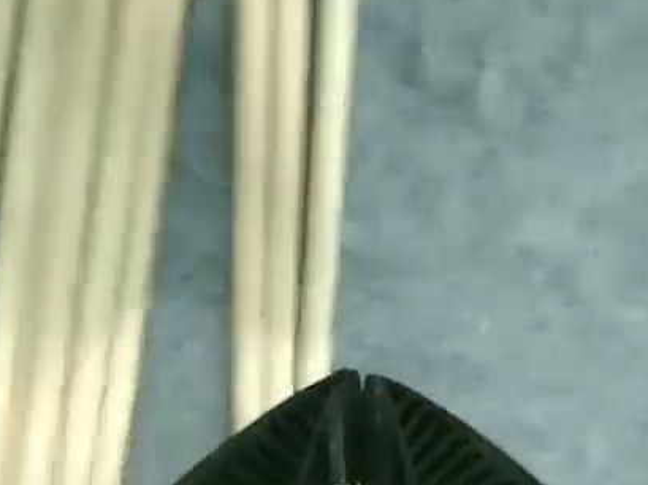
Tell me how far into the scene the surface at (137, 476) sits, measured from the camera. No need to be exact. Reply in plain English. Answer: It's roughly 14 centimetres from the lens.
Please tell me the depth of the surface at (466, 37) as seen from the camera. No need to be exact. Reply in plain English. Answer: The depth is 14 centimetres.
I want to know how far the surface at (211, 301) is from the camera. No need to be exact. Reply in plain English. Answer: Approximately 14 centimetres.
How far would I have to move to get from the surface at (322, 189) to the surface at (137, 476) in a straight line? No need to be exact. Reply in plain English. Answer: About 7 centimetres apart.
